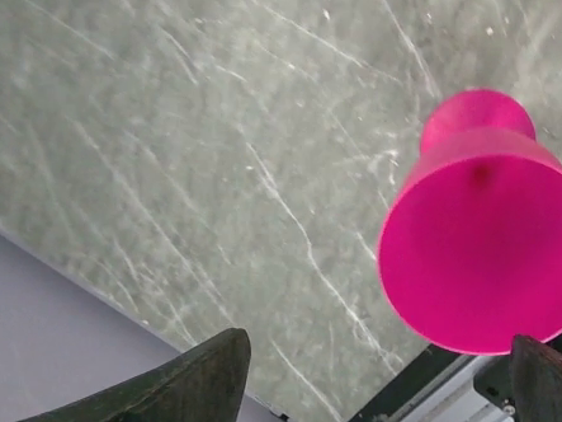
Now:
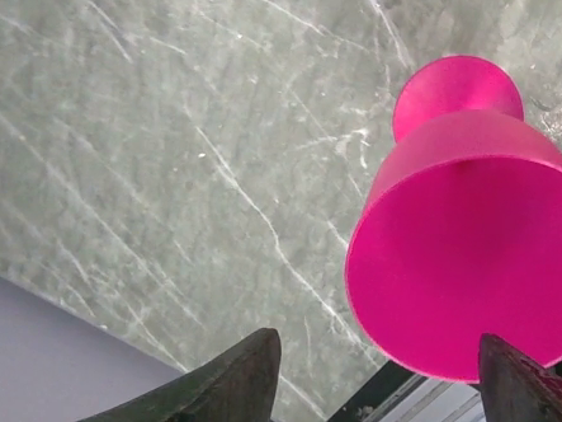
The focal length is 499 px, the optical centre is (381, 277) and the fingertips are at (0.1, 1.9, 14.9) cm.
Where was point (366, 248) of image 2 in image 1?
[395, 238]
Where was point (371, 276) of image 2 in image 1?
[398, 266]
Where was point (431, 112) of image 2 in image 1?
[453, 132]
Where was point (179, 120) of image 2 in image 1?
[233, 136]
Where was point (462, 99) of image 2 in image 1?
[480, 122]
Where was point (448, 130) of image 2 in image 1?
[465, 139]
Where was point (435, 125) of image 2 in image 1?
[455, 136]
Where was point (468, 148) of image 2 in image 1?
[484, 149]
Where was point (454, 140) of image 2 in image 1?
[472, 144]
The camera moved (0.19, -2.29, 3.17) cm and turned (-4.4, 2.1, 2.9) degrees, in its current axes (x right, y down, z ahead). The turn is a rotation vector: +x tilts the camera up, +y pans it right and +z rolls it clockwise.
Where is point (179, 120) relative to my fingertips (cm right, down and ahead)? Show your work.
In image 1: (233, 136)
Lens distortion: small
With the camera's turn undone = (233, 136) rotated by (4.4, -2.1, -2.9) degrees = (201, 100)
Disparity in x = 201 - 179 = 22 px
Pixels from centre = 201 - 381 = -180 px
Depth = (focal length * move right - pixels from centre * move ahead) / disparity = (499 * 0.19 - (-180) * 3.17) / 22 = (94.81 - (-570.6)) / 22 = 665.41 / 22 = 30.2 cm
Right of the camera ~ -12.4 cm
Down from the camera ~ -9.7 cm
From the fingertips = (right, down, depth) - fingertips = (-12.4, -9.7, 30.2) - (0.1, 1.9, 14.9) = (-12.5, -11.6, 15.3) cm
Would the fingertips close on that exact spot? no
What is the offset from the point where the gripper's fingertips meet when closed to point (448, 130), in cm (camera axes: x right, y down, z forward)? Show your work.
In image 1: (465, 139)
Lens distortion: small
With the camera's turn undone = (465, 139) rotated by (4.4, -2.1, -2.9) degrees = (440, 94)
Disparity in y = 94 - 130 = -36 px
Pixels from centre = 94 - 277 = -183 px
Depth = (focal length * move down - pixels from centre * move ahead) / disparity = (499 * (-2.29) - (-183) * 3.17) / (-36) = (-1142.71 - (-580.11)) / (-36) = -562.6 / (-36) = 15.6 cm
Right of the camera = (x - centre x) * depth / focal length = (448 - 381) * 15.6 / 499 = 2.1 cm
Down from the camera = (y - centre y) * depth / focal length = (130 - 277) * 15.6 / 499 = -4.6 cm
From the fingertips = (right, down, depth) - fingertips = (2.1, -4.6, 15.6) - (0.1, 1.9, 14.9) = (2.0, -6.5, 0.7) cm
Would the fingertips close on that exact spot? no
